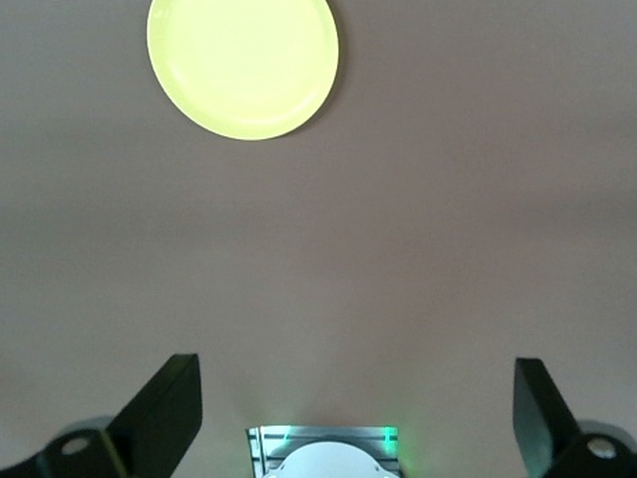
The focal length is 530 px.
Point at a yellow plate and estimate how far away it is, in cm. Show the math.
Position in the image: (244, 47)
Opposite edges: (147, 41), (336, 41)
Size in pixels = 336 - 147 = 189 px
Physical size ≈ 18.4 cm
Distance = focal length · physical size / size in pixels = 530 · 18.4 / 189 = 51.6 cm
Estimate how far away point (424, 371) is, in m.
0.66
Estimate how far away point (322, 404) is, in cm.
68.0
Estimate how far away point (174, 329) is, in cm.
64.6
